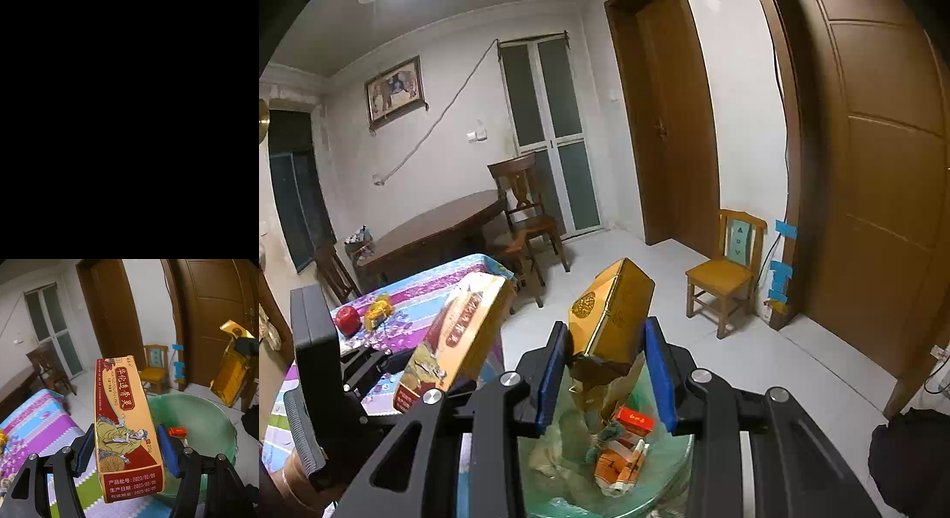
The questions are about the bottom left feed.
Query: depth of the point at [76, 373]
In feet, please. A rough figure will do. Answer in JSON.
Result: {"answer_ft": 8}
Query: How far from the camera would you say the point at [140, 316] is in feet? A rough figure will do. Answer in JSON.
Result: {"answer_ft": 4}
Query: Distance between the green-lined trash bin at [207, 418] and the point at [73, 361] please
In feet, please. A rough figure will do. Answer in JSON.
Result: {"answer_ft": 8}
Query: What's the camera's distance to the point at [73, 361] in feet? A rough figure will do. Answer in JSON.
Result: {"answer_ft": 7}
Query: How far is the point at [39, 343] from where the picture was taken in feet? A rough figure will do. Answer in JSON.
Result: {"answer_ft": 5}
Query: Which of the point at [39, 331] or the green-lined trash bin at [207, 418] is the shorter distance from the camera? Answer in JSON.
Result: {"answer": "green-lined trash bin at [207, 418]"}
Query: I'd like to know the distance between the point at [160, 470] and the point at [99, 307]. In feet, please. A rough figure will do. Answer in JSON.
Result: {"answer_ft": 7}
